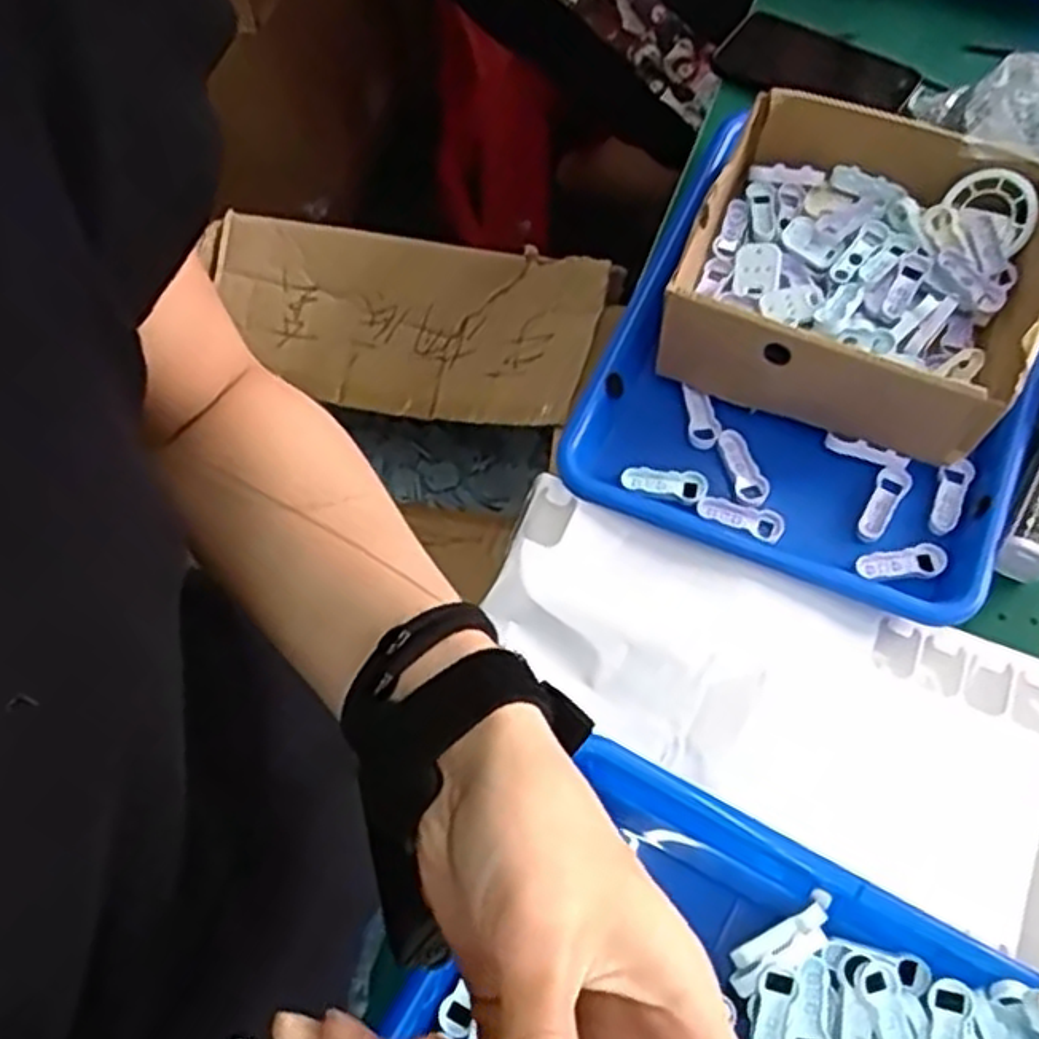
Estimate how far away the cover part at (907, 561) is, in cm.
53.7
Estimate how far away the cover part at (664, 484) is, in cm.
56.6
